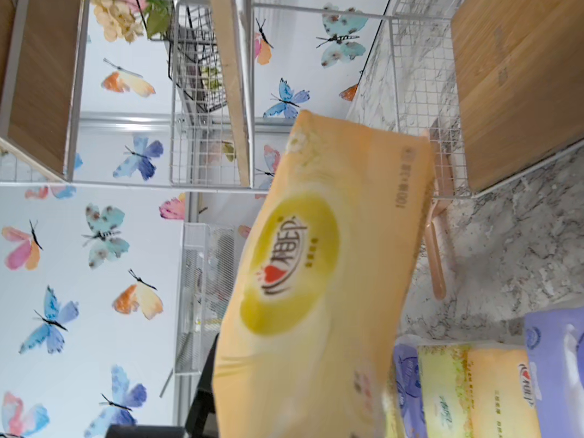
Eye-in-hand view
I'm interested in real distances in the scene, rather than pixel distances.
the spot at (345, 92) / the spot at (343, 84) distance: 2.7 centimeters.
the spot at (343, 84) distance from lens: 86.1 centimeters.
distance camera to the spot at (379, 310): 7.6 centimeters.
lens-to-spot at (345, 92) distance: 88.5 centimeters.
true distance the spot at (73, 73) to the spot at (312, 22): 48.5 centimeters.
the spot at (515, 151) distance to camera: 31.1 centimeters.
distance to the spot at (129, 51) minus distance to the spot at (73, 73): 38.9 centimeters.
